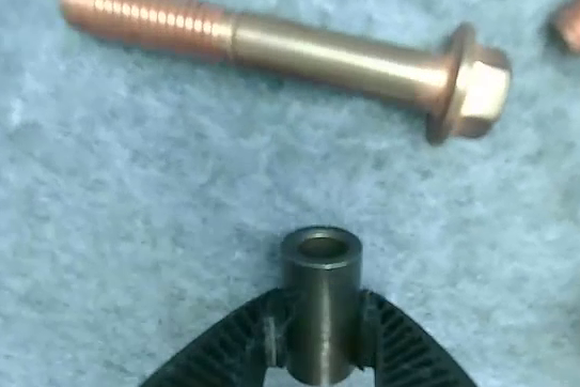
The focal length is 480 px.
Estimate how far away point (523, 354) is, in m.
0.131
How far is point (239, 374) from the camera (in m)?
0.096
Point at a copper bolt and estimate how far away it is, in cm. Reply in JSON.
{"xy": [291, 50], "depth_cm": 8.1}
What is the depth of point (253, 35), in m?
0.080
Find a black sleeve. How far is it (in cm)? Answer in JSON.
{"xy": [322, 303], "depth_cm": 10.4}
